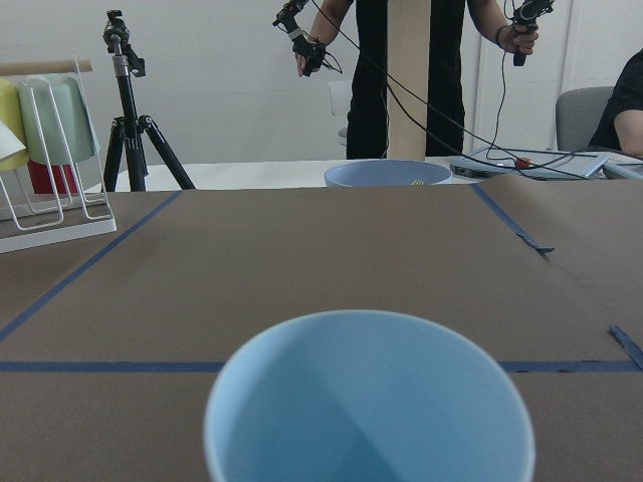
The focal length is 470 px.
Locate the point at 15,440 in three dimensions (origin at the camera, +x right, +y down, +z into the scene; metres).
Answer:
(-0.151, 0.097, 0.229)

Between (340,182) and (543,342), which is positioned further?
(340,182)

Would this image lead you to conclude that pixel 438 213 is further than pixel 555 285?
Yes

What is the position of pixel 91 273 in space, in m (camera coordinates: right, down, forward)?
(-0.200, 0.026, 0.406)

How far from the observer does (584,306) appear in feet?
1.06

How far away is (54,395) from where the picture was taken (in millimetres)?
260

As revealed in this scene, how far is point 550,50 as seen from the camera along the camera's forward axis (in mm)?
2266

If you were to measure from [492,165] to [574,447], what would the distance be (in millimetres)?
878

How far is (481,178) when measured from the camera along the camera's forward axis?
3.443 ft

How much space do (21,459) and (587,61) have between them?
2693 mm

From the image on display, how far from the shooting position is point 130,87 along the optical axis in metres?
0.77

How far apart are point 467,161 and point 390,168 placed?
358 mm

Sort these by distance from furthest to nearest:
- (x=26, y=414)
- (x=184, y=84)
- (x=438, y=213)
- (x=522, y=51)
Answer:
(x=184, y=84), (x=522, y=51), (x=438, y=213), (x=26, y=414)

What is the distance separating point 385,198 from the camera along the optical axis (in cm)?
58.2

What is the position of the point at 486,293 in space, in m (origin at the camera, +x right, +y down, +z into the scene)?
(0.122, 0.037, 0.347)

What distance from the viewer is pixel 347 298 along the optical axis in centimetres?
34.9

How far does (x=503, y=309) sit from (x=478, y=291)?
0.03 meters

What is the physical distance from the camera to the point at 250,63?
2.31 meters

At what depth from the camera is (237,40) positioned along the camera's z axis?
7.469 feet

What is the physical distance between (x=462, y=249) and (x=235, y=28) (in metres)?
2.18

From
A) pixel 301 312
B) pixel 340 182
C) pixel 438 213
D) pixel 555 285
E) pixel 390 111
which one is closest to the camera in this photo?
pixel 301 312

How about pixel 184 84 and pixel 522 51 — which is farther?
pixel 184 84

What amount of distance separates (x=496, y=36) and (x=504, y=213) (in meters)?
1.11
